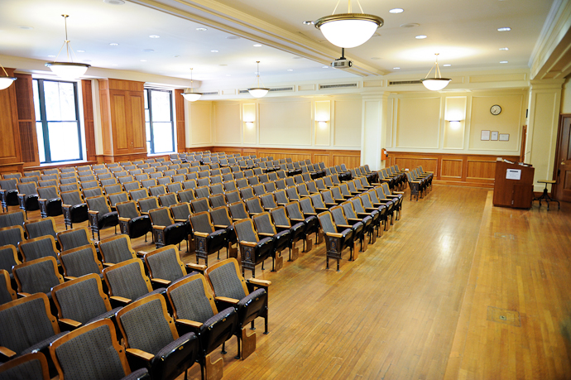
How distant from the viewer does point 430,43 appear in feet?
31.0

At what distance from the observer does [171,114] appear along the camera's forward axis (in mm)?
19719

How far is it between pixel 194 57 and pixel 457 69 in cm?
888

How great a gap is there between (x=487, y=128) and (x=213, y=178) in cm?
1087

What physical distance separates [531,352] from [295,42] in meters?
7.47

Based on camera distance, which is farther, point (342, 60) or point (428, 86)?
point (428, 86)

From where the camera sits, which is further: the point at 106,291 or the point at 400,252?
the point at 400,252

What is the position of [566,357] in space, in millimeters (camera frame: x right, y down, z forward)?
(2720, 1618, 3711)

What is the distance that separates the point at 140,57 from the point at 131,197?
6.19m

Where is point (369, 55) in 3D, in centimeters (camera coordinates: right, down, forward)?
(243, -391, 1111)

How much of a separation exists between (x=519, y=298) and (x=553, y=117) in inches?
351

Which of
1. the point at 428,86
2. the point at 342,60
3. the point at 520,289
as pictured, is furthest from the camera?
the point at 428,86

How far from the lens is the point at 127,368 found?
2971 mm

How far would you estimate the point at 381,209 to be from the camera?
26.2 ft

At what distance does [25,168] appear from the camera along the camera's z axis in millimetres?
13312

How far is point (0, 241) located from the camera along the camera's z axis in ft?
16.9

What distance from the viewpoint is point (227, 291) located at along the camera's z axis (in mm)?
4043

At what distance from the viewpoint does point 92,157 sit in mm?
15828

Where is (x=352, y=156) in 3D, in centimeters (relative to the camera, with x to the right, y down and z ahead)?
(314, -154, 1783)

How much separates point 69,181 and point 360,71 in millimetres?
9665

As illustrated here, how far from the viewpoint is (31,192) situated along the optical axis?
8.76 m

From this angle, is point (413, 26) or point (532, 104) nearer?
point (413, 26)

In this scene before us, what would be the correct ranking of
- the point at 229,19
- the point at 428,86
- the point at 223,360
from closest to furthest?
the point at 223,360, the point at 229,19, the point at 428,86
